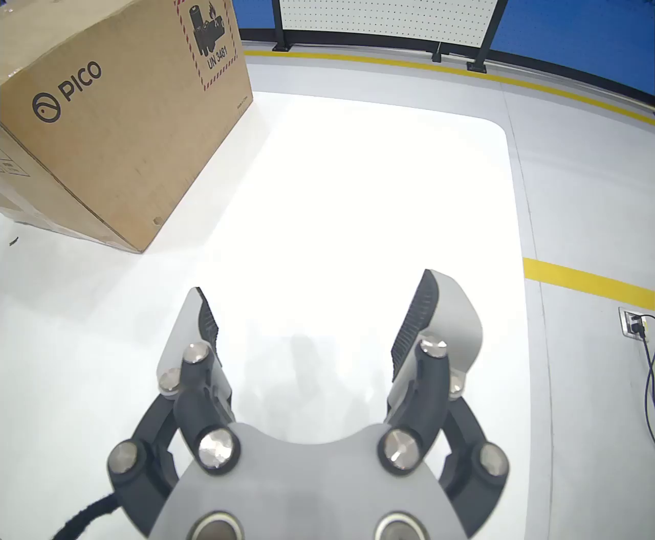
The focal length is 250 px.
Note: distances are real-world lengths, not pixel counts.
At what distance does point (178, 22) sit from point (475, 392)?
43.0cm

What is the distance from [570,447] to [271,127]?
1.09 meters

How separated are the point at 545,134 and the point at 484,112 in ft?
1.21

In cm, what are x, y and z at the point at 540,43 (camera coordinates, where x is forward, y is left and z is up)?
(141.8, -146.8, 151.3)

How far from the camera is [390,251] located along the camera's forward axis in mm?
257

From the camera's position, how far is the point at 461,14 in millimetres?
1454

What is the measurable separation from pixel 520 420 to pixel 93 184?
0.39 m

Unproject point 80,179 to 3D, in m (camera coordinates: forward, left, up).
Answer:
(0.184, 0.184, 0.072)

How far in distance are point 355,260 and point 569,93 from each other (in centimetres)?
253.3

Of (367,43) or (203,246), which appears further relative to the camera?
(367,43)

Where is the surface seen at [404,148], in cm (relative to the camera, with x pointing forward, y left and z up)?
(33.3, -11.8, 16.7)

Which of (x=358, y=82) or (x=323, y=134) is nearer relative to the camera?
(x=323, y=134)

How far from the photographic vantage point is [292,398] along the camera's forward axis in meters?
0.19

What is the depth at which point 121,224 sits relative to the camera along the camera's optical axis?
0.23 metres

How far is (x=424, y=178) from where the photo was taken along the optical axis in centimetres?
30.7

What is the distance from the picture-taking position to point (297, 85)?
1657 millimetres

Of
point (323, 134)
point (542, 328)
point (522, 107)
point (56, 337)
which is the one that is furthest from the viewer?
point (522, 107)

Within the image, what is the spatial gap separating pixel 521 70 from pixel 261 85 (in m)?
1.85

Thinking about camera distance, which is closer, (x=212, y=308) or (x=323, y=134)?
(x=212, y=308)

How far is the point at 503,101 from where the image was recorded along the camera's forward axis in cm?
151.1

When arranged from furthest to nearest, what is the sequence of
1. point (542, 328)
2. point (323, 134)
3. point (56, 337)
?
point (542, 328) > point (323, 134) > point (56, 337)

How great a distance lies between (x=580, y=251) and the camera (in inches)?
38.06

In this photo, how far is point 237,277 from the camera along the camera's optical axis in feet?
0.81
